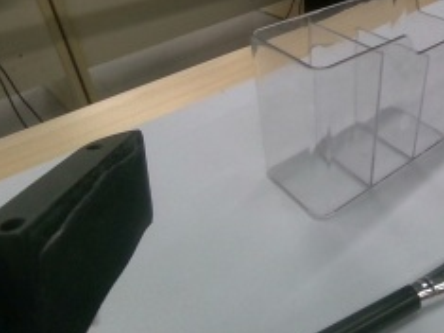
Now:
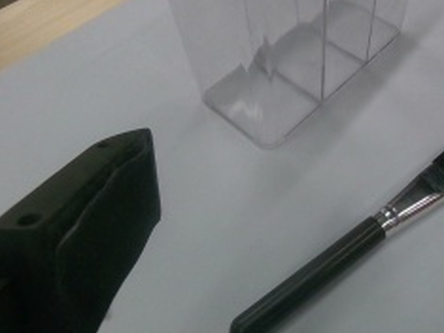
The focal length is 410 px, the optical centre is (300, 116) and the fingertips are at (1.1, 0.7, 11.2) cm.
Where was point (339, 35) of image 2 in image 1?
[388, 134]
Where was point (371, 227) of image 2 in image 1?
[407, 295]
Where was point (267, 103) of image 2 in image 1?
[323, 181]
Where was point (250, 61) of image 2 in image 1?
[314, 146]
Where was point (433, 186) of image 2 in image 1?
out of view
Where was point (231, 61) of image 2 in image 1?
[298, 143]
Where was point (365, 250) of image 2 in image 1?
[399, 316]
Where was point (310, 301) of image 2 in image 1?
out of view
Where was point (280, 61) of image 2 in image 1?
[338, 151]
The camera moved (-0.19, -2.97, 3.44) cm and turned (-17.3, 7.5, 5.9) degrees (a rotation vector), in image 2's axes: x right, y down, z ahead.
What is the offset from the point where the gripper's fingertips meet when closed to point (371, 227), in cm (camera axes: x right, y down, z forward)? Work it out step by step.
In image 1: (407, 295)
Lens distortion: small
Without the rotation = (407, 295) rotated by (17.3, -7.5, -5.9) degrees = (355, 151)
Shift in y = 151 - 227 = -76 px
Pixels from centre = 151 - 116 = 35 px
Depth = (focal length · move down - pixels from centre · move ahead) / shift = (410 · (-2.97) - 35 · 3.44) / (-76) = (-1217.7 - 120.4) / (-76) = -1338.1 / (-76) = 17.6 cm
Right of the camera = (x - centre x) · depth / focal length = (371 - 300) · 17.6 / 410 = 3.0 cm
Down from the camera = (y - centre y) · depth / focal length = (227 - 116) · 17.6 / 410 = 4.8 cm
From the fingertips = (right, down, depth) - fingertips = (3.0, 4.8, 17.6) - (1.1, 0.7, 11.2) = (1.9, 4.1, 6.4) cm
If I closed now, would that point be between the fingertips? no
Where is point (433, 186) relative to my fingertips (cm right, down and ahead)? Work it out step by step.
In image 1: out of view, so can't triangulate
Depth ≈ 18.9 cm
Right of the camera = (x - centre x) · depth / focal length = (433 - 300) · 18.9 / 410 = 6.1 cm
Down from the camera = (y - centre y) · depth / focal length = (186 - 116) · 18.9 / 410 = 3.2 cm
From the fingertips = (right, down, depth) - fingertips = (6.1, 3.2, 18.9) - (1.1, 0.7, 11.2) = (5.0, 2.5, 7.7) cm
If I closed now, would that point be between the fingertips? no
